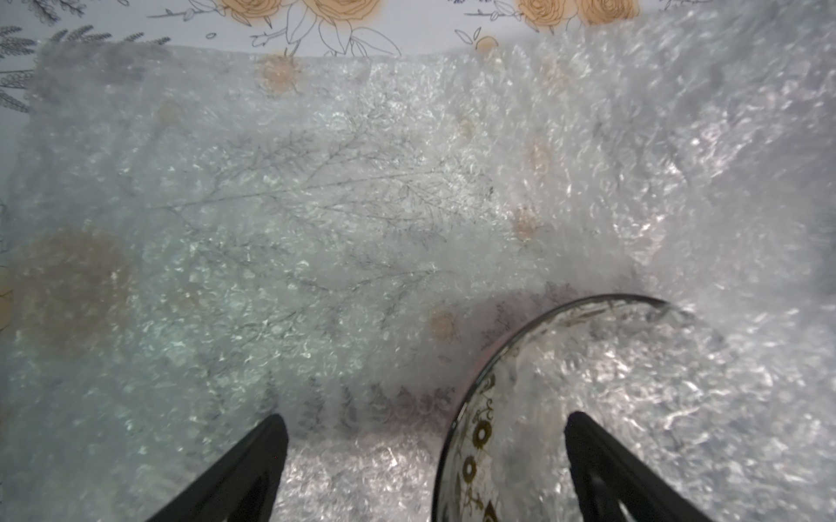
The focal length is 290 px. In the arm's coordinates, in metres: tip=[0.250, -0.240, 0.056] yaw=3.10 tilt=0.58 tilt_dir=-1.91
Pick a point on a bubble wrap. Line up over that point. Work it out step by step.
Bubble wrap: pixel (285, 232)
Where the gripper would land: (405, 382)
Error right in the image ≈ -0.054 m
Error up in the image ≈ 0.065 m
Image right, in the arm's axes = (cos(yaw), sin(yaw)) = (cos(3.10), sin(3.10)) = (-0.999, 0.042)
Image up, in the arm's axes = (-sin(yaw), cos(yaw)) = (-0.042, -0.999)
Move = error right * image right + error up * image up = -0.054 * (-0.999, 0.042) + 0.065 * (-0.042, -0.999) = (0.051, -0.067) m
New position = tip + move = (0.250, -0.240) + (0.051, -0.067) = (0.301, -0.307) m
Distance to move = sqrt(0.051^2 + (-0.067)^2) = 0.084 m
Lined up to begin with (within 0.02 m)? 0.084 >= 0.02, so no
